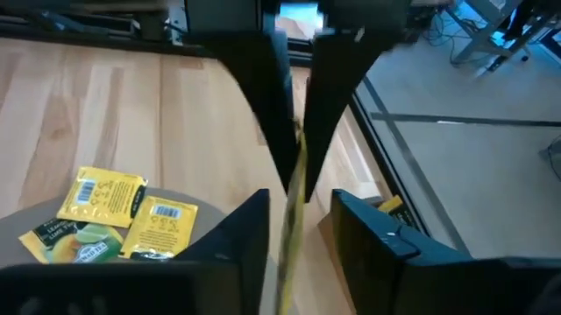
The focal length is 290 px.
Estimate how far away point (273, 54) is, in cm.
9.4
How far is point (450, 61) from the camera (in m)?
2.88
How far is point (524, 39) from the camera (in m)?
2.71
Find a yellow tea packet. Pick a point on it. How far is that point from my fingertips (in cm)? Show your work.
Where the fingertips would meet: at (306, 204), depth ≈ 10.9 cm
Yellow tea packet: at (159, 236), depth ≈ 31.7 cm
Forward = object depth − fingertip depth = 31.7 − 10.9 = 20.8 cm
Right of the fingertips ≈ -14.4 cm
Down from the fingertips ≈ 7.2 cm
Straight-line distance = √(forward² + right² + down²) = √(20.8² + (-14.4)² + 7.2²) = 26.3 cm
